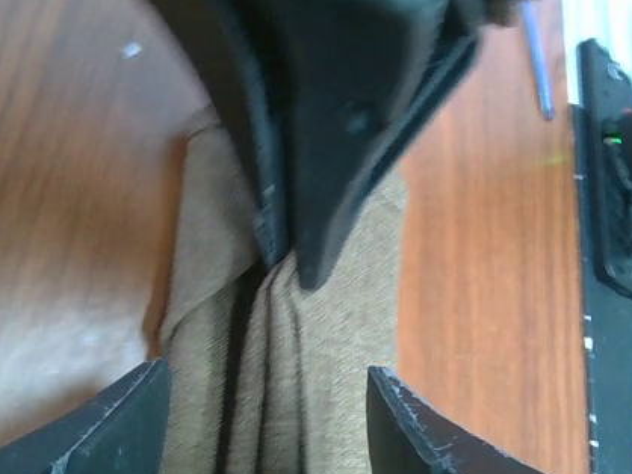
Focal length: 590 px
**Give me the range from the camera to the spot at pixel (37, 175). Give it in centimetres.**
16.1 cm

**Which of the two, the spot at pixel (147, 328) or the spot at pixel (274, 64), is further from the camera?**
The spot at pixel (147, 328)

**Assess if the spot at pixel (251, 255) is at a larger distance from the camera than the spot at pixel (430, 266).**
No

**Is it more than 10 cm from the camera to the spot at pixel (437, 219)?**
Yes

